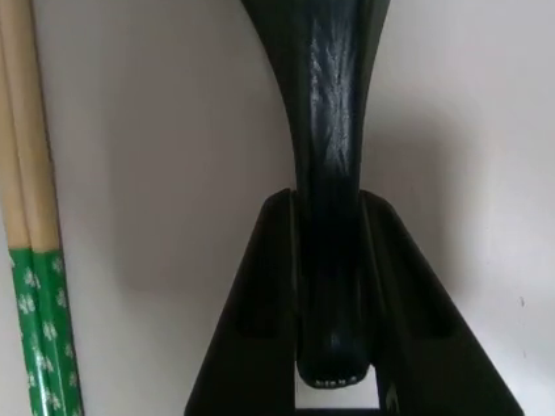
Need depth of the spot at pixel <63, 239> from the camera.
It's 13.6 centimetres away.
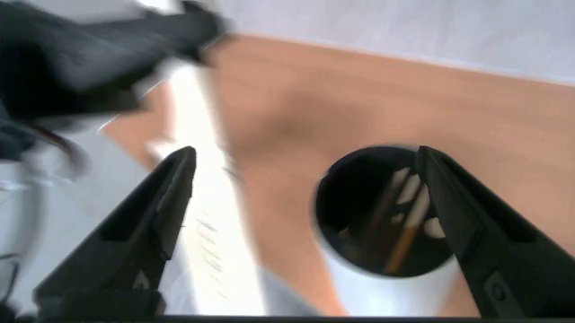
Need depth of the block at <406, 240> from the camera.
It's 25.4 centimetres away.
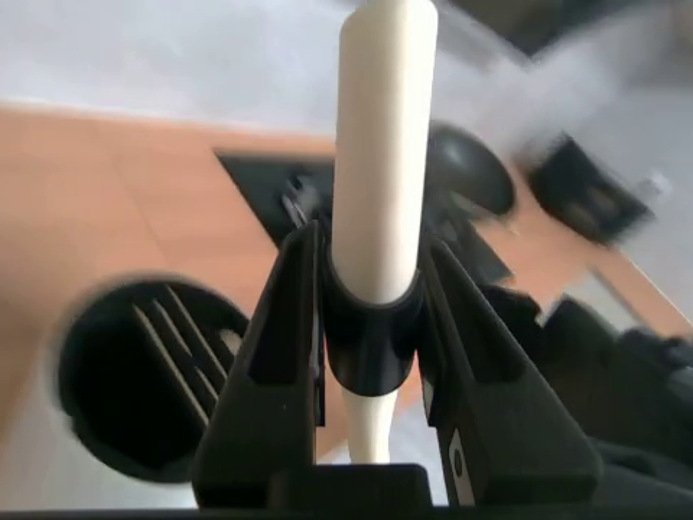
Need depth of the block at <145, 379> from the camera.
It's 26.0 centimetres away.
